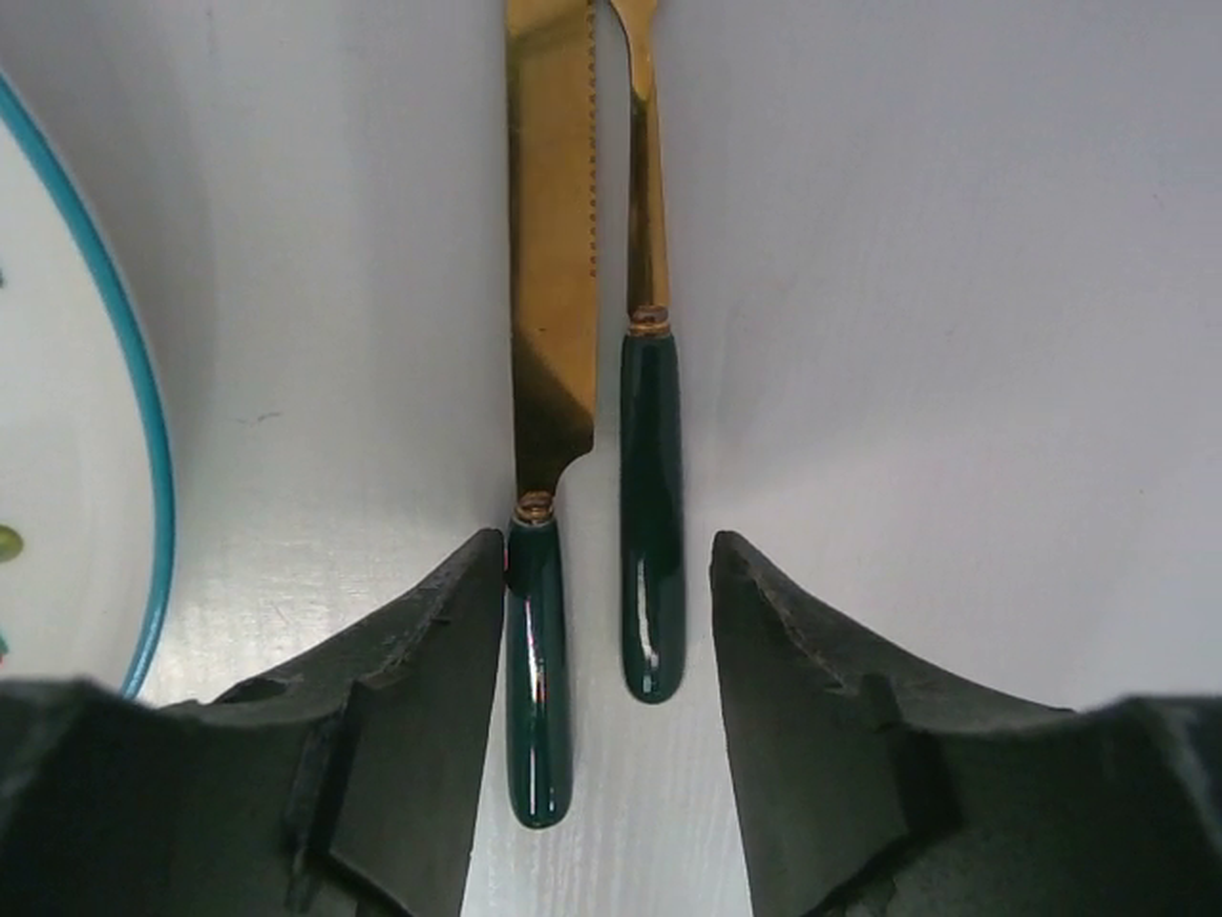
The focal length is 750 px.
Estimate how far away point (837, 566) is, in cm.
17.3
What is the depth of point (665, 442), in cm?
14.6
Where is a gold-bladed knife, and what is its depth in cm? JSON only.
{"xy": [548, 33], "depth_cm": 11.8}
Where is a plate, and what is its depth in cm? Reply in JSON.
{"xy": [86, 491], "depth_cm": 12.6}
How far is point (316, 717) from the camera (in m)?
0.061
